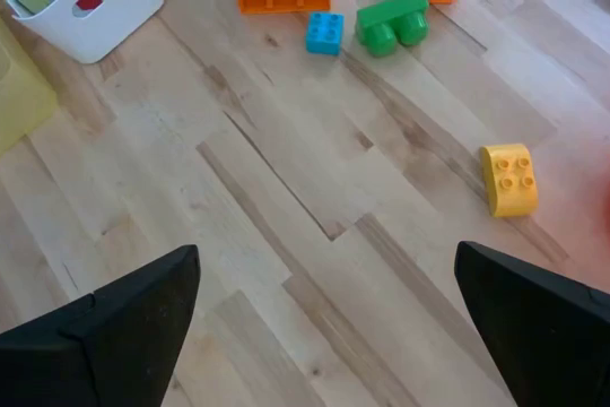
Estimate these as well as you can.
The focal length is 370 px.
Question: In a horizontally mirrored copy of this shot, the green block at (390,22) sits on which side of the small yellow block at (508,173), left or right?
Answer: right

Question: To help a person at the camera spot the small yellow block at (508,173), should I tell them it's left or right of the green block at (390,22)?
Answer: right

